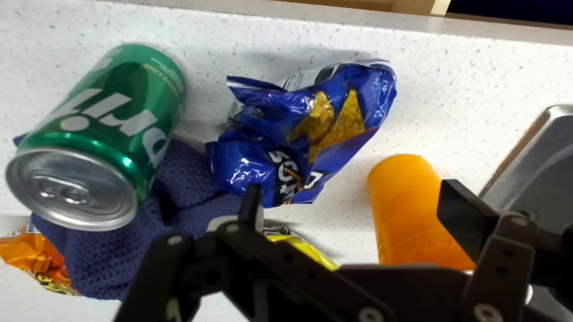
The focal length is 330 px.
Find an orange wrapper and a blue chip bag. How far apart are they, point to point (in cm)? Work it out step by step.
Orange wrapper: at (28, 253), depth ≈ 29.3 cm
Blue chip bag: at (305, 121), depth ≈ 18.9 cm
Difference in the image plane ≈ 26.3 cm
Depth difference = 29.3 − 18.9 = 10.4 cm
Total distance = √(difference in the image plane² + depth difference²) = √(26.3² + 10.4²) = 28.3 cm
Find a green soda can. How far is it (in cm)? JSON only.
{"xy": [80, 170], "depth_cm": 14.1}
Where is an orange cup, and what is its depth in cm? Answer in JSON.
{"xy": [414, 240], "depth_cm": 22.0}
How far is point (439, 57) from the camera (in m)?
0.228
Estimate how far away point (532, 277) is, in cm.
11.5
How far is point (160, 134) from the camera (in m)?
0.177
